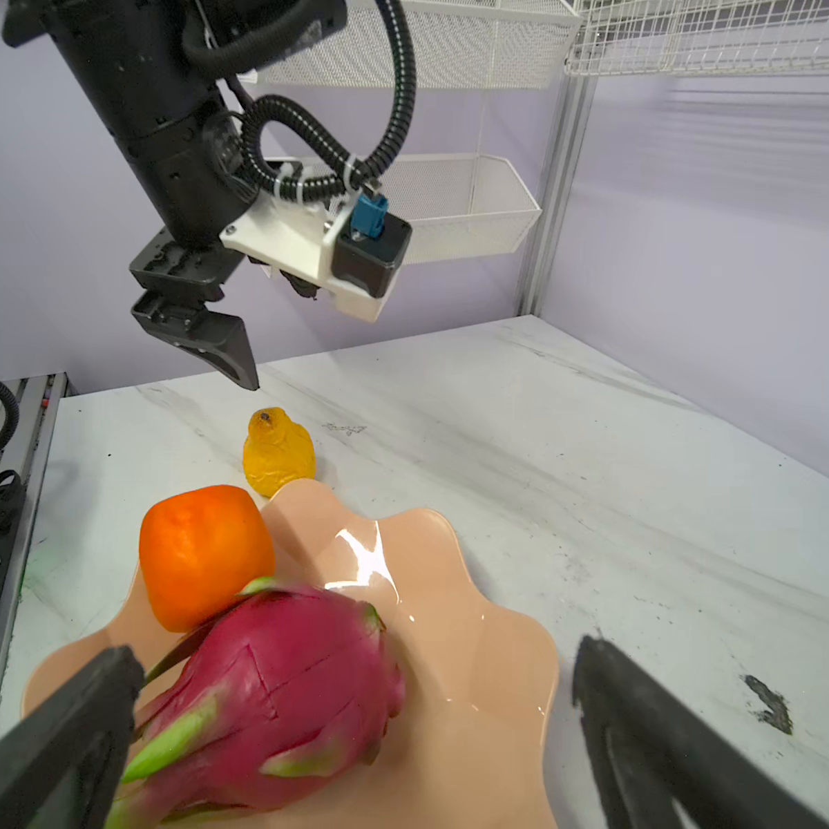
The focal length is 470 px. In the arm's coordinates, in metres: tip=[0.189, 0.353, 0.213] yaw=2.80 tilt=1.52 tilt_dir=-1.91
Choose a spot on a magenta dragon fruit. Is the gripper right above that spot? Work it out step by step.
Magenta dragon fruit: pixel (282, 689)
Where the gripper would land: below the image
Offset right in the image ≈ -0.023 m
Offset up in the image ≈ 0.056 m
Image right, in the arm's axes = (cos(yaw), sin(yaw)) = (cos(2.80), sin(2.80)) = (-0.942, 0.335)
Image up, in the arm's axes = (-sin(yaw), cos(yaw)) = (-0.335, -0.942)
Move = offset right · image right + offset up · image up = -0.023 · (-0.942, 0.335) + 0.056 · (-0.335, -0.942) = (0.003, -0.060) m
Target = tip + move = (0.189, 0.353) + (0.003, -0.060) = (0.192, 0.293) m
Length of the move = √(0.003² + (-0.060)²) = 0.060 m
Lined up (within 0.02 m)? 0.060 ≥ 0.02, so no
